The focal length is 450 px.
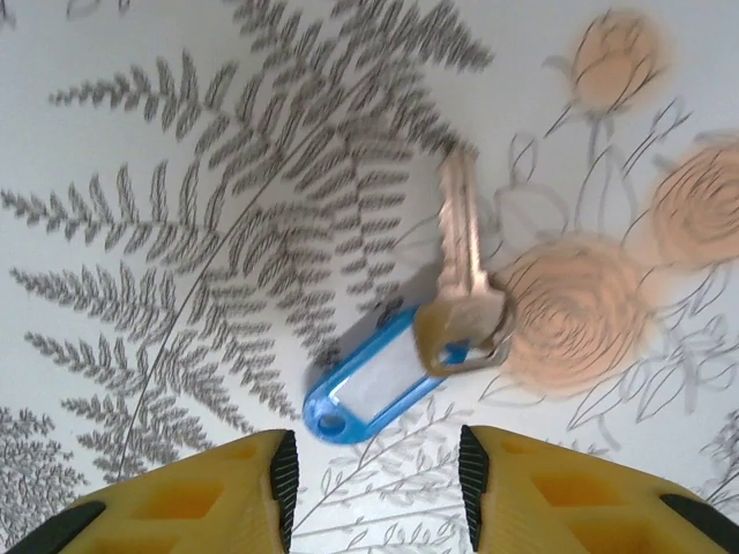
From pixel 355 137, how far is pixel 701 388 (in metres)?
0.10

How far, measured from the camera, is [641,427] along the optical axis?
4.58 inches

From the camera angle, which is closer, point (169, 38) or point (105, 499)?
point (105, 499)

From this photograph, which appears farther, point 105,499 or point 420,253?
point 420,253

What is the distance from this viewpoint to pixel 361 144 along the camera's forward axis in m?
0.10

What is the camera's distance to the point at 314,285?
0.365 ft

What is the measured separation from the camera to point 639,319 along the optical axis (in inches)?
4.25

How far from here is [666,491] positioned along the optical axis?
6.3 cm

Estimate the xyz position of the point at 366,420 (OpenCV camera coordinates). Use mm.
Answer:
(-2, 38, 119)

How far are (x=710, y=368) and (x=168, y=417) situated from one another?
14.3 cm

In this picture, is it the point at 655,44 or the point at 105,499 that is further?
the point at 655,44

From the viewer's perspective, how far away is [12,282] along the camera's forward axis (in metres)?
0.12

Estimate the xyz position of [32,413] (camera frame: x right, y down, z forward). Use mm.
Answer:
(-98, 39, 128)

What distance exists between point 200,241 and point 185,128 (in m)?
0.03

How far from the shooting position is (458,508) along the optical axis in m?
0.13

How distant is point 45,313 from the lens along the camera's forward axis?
11.8 cm

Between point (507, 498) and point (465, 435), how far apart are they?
2.6 cm

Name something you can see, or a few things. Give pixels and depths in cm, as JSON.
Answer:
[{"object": "blue-tagged key", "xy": [462, 314], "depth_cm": 10.7}]
